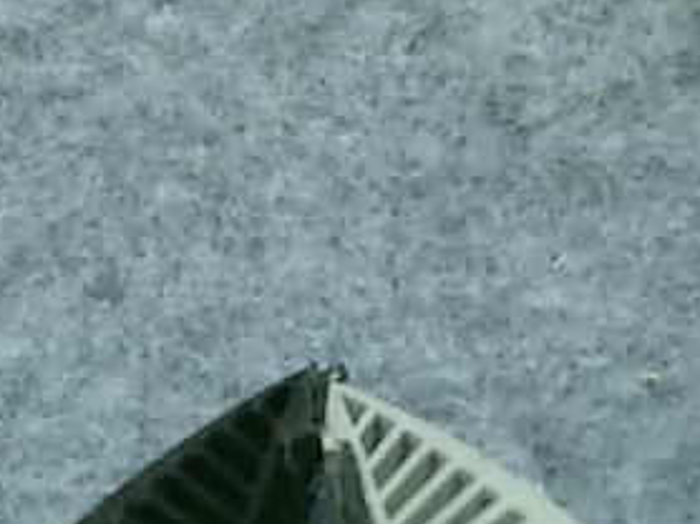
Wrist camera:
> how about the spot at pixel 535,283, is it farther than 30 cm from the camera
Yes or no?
no
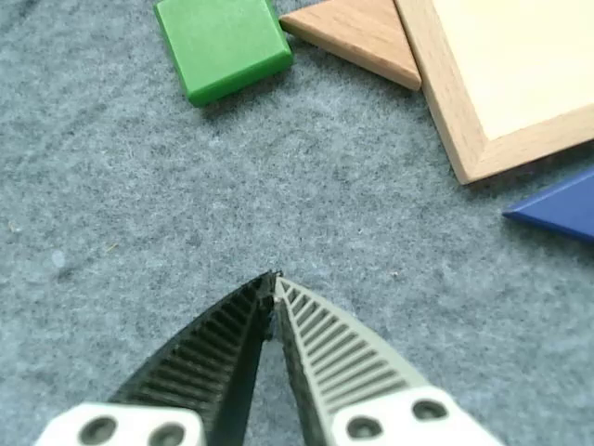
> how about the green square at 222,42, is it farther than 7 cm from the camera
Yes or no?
yes
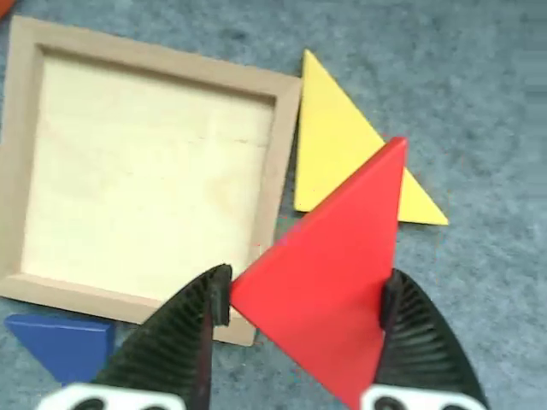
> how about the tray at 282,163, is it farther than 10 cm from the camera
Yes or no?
yes
